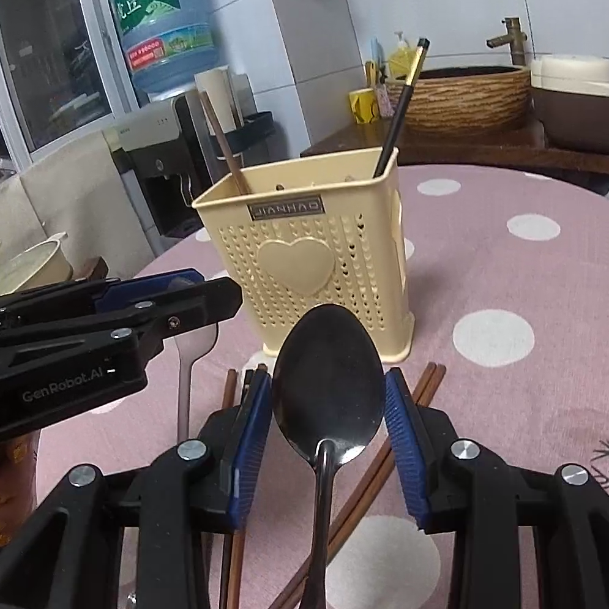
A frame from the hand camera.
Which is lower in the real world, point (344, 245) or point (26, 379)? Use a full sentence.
Of point (344, 245) and point (26, 379), point (344, 245) is lower.
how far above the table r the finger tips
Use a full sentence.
The tool tip's height over the table is 5.0 inches.
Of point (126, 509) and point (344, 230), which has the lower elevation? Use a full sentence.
Of point (126, 509) and point (344, 230), point (344, 230) is lower.
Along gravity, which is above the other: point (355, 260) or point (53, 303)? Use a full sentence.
Of point (355, 260) and point (53, 303), point (53, 303) is higher.
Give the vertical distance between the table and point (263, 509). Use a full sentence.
Measured up from the table, point (263, 509) is at 0.0 inches.
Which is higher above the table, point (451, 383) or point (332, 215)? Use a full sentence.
The one that's higher is point (332, 215).
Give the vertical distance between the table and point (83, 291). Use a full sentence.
Measured up from the table, point (83, 291) is at 6.5 inches.
